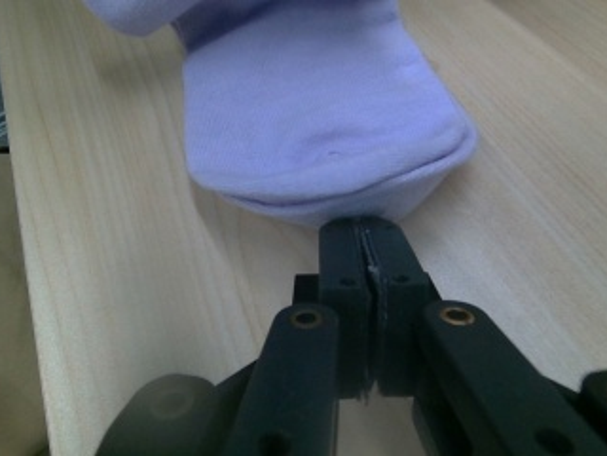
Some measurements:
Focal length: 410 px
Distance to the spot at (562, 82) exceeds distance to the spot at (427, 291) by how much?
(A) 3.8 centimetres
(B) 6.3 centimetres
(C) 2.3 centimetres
(B) 6.3 centimetres
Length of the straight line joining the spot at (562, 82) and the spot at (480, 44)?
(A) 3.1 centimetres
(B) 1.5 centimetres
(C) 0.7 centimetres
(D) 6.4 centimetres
(A) 3.1 centimetres
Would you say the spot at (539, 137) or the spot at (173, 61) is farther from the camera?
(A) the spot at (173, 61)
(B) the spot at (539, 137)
(A) the spot at (173, 61)
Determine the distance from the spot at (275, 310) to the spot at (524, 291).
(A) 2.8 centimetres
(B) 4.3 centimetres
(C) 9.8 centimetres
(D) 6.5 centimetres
(D) 6.5 centimetres
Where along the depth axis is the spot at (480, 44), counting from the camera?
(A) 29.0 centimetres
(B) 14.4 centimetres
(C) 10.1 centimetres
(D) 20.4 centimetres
(B) 14.4 centimetres
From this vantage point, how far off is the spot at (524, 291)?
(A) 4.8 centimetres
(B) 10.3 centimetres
(B) 10.3 centimetres
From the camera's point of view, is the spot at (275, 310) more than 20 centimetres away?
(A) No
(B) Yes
(A) No
